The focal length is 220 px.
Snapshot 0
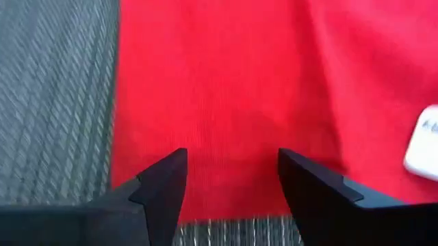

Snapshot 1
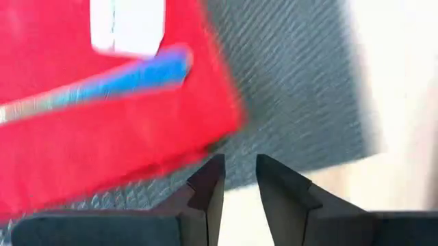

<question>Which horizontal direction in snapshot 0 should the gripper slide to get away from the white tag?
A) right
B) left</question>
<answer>B</answer>
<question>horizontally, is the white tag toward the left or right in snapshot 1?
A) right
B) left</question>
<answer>B</answer>
